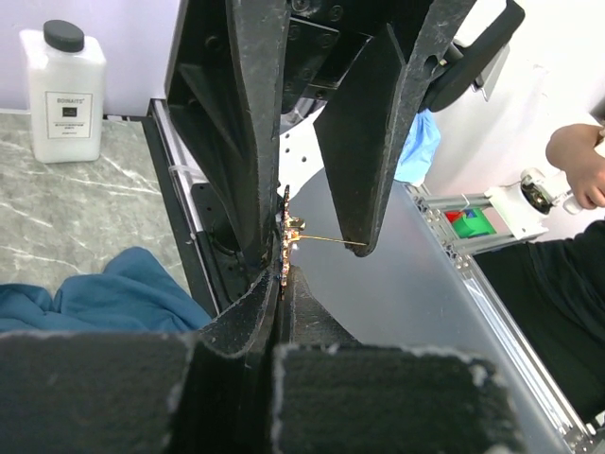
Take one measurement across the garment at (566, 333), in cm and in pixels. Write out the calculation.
True span: about 41.8 cm
Edge pixels: (541, 243), (590, 418)
Apparent span = sqrt((590 - 541)^2 + (418 - 243)^2) = 182 px
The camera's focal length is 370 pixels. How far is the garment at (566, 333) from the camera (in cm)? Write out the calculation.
Depth = focal length * true span / apparent span = 370 * 41.8 / 182 = 85.0 cm
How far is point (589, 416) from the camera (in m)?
0.80
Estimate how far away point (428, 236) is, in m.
0.77
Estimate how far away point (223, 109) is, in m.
0.14
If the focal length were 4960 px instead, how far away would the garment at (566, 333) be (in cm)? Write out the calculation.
Depth = focal length * true span / apparent span = 4960 * 41.8 / 182 = 1139.2 cm
